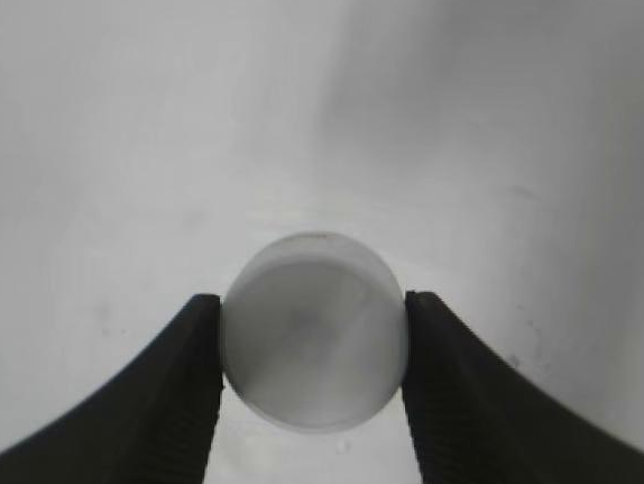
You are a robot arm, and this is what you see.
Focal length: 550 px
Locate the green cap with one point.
No green cap in view, so I can't say.

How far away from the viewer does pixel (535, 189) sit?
Pixel (535, 189) appears at a camera distance of 182 mm.

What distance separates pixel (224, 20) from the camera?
The distance from the camera to pixel (224, 20) is 185 mm.

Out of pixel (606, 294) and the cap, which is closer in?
For pixel (606, 294) versus the cap, closer to the camera is the cap.

